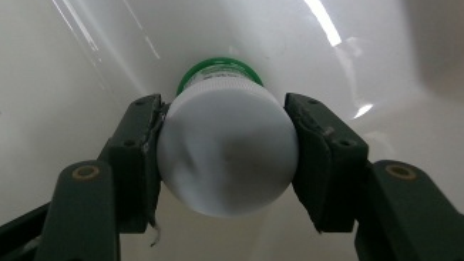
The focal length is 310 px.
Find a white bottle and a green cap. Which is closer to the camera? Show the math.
White bottle: pixel (225, 153), depth: about 8.4 cm
Green cap: pixel (218, 67), depth: about 13.0 cm
Compare the depths: 8.4 < 13.0
Closer: white bottle
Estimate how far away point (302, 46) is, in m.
0.133
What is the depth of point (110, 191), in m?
0.064
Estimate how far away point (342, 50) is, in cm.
13.3
